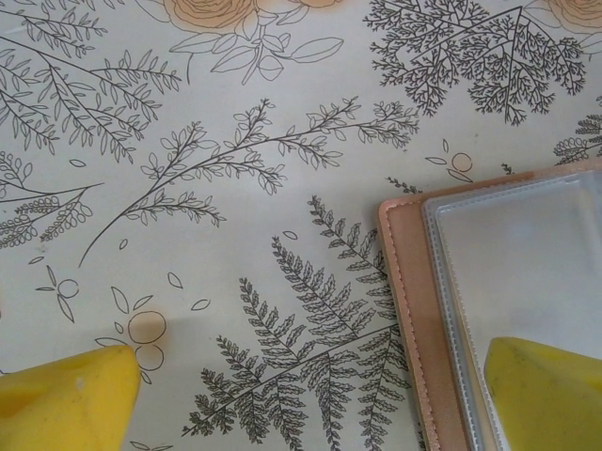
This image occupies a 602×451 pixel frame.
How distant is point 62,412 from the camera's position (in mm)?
68

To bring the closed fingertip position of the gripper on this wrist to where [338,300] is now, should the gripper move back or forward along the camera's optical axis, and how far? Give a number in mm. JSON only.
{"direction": "forward", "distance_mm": 33}

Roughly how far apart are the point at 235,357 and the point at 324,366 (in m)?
0.031

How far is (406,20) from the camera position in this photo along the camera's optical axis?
0.139 metres

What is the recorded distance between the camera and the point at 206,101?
13.3cm

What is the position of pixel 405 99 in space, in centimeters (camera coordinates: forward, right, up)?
(13.6, 3.8, 4.7)

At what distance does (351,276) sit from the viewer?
0.128m

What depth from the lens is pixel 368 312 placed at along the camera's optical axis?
127mm

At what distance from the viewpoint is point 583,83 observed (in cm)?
13.8

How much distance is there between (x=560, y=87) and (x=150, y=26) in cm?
15.6

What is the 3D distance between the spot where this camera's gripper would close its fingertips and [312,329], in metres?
0.032

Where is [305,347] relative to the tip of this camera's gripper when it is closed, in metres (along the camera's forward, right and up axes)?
(0.031, -0.001, -0.007)

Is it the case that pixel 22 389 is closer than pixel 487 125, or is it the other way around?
pixel 22 389

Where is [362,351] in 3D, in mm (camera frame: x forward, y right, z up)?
(126, 20, -43)

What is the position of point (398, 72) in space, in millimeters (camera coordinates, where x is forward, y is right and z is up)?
(137, 35, 58)

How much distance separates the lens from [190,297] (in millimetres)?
126

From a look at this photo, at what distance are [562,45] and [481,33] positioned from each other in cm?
3.2

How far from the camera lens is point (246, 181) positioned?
0.428 feet

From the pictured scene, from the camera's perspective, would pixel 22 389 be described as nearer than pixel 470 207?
Yes

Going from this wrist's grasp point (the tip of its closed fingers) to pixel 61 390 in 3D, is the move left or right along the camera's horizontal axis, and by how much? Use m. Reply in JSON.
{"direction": "left", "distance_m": 0.048}

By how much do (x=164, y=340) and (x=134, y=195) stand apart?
0.051 meters

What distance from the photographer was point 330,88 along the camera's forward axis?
13.5 cm

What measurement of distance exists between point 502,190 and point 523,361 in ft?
0.238

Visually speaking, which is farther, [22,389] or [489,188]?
[489,188]

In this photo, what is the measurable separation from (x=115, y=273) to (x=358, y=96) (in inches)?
4.23
